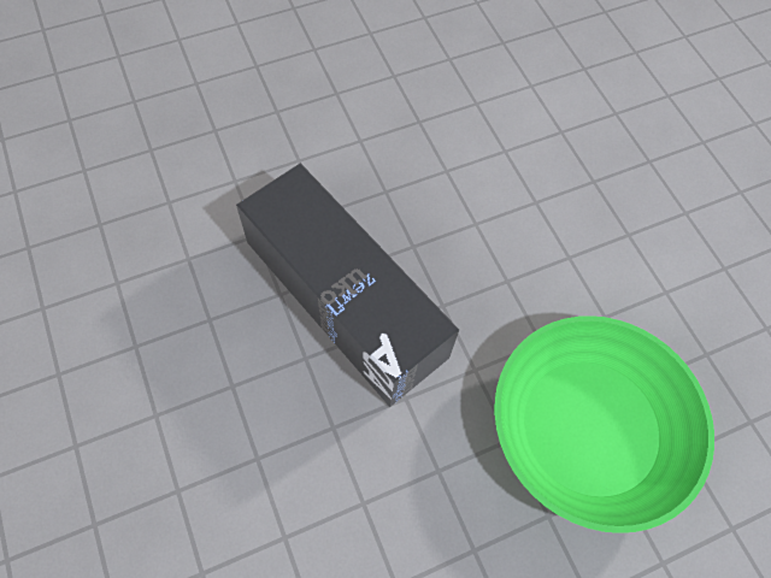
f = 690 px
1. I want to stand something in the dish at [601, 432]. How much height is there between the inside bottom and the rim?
1.4 cm
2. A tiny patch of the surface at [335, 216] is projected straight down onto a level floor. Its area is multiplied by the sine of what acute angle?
90 degrees
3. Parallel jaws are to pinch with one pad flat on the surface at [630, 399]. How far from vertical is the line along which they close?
0 degrees
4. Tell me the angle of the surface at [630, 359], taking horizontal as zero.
48 degrees
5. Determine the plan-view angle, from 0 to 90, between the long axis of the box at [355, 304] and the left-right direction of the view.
50 degrees
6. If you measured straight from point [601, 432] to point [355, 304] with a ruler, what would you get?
9.9 cm
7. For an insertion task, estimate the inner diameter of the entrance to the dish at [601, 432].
7.1 cm
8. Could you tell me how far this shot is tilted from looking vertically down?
25 degrees
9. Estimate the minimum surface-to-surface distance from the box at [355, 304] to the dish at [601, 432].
1.9 cm
